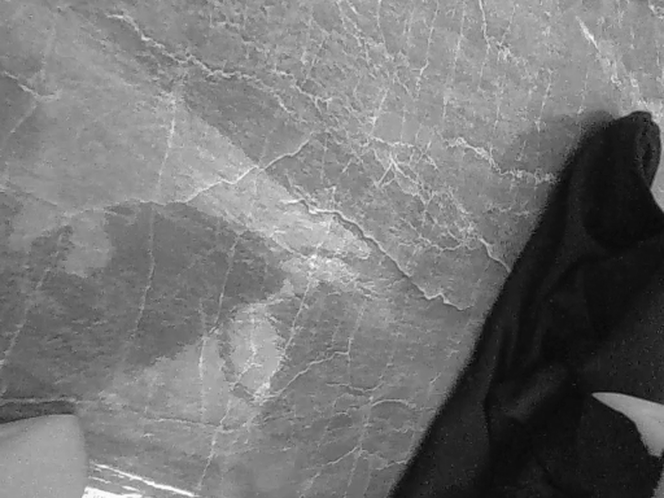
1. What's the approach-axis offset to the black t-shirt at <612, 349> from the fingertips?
43 millimetres
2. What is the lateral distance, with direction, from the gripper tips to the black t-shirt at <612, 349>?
right 78 millimetres
